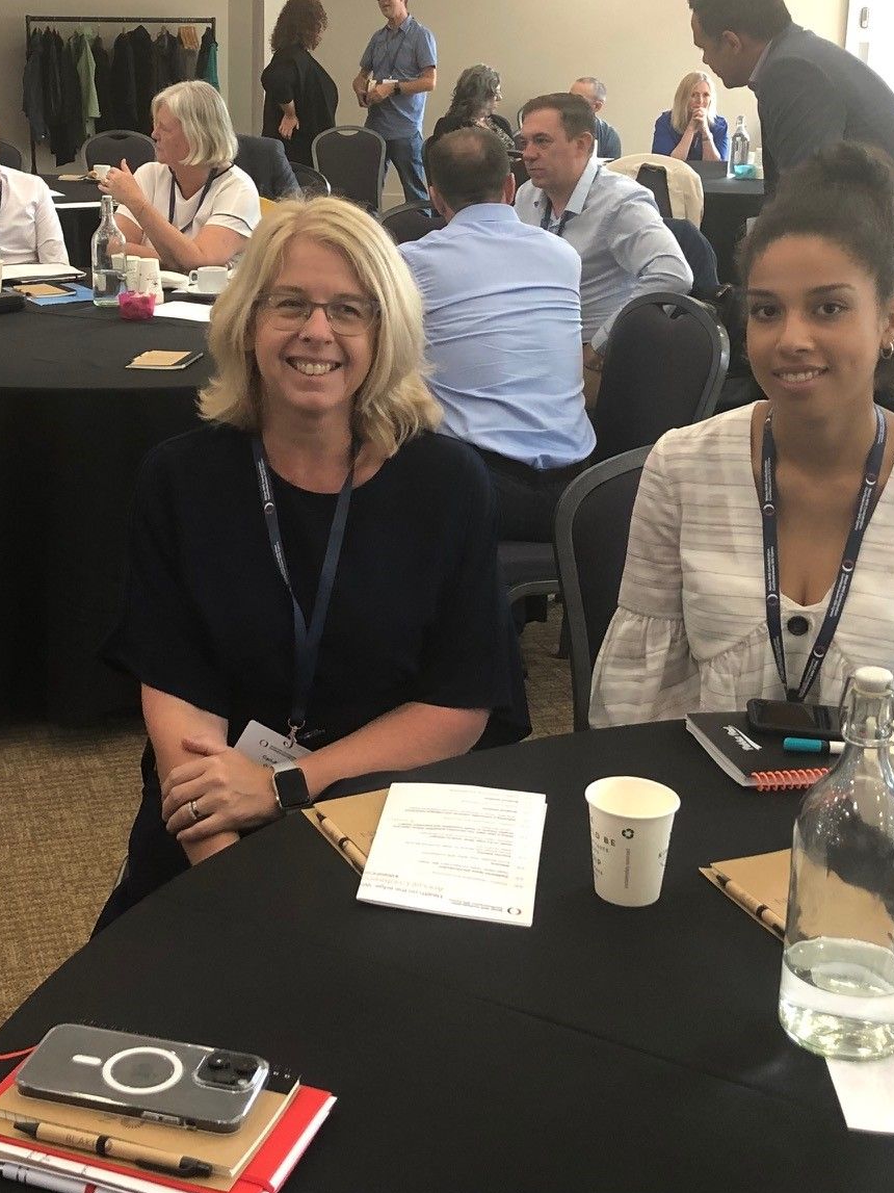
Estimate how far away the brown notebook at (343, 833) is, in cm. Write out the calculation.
Opposite edges: (359, 793), (359, 875)
Physical size ≈ 7.9 cm
Size in pixels = 875 - 793 = 82 px
Focal length ≈ 1580 px
Depth = focal length · physical size / size in pixels = 1580 · 7.9 / 82 = 152.2 cm
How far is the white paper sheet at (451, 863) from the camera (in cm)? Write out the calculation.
Opposite edges: (371, 843), (539, 864)
Physical size ≈ 15.8 cm
Size in pixels = √((539 - 371)² + (864 - 843)²) = 169 px
Depth = focal length · physical size / size in pixels = 1580 · 15.8 / 169 = 147.7 cm
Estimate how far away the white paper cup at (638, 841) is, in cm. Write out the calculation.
Opposite edges: (632, 776), (632, 906)
Physical size ≈ 11.4 cm
Size in pixels = 906 - 776 = 130 px
Depth = focal length · physical size / size in pixels = 1580 · 11.4 / 130 = 138.6 cm
